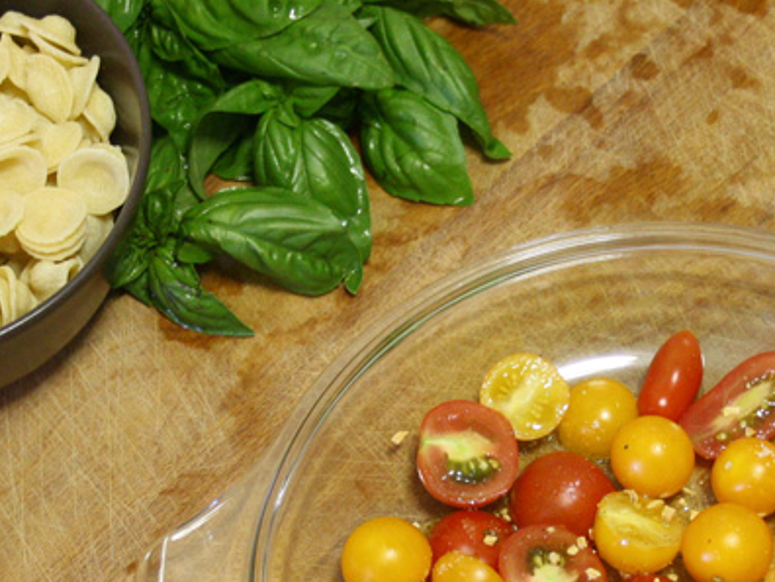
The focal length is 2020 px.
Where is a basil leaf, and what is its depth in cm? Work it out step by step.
Pixel: (314, 51)
Opposite edges: (214, 49), (382, 53)
Size in pixels = √((382 - 214)² + (53 - 49)²) = 168 px
Real size ≈ 5.1 cm
Depth = focal length × real size / size in pixels = 2020 × 5.1 / 168 = 61.3 cm
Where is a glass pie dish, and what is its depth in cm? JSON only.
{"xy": [611, 310], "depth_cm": 62.2}
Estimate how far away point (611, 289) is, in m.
0.621
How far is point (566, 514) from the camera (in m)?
0.582
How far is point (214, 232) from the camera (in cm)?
60.8
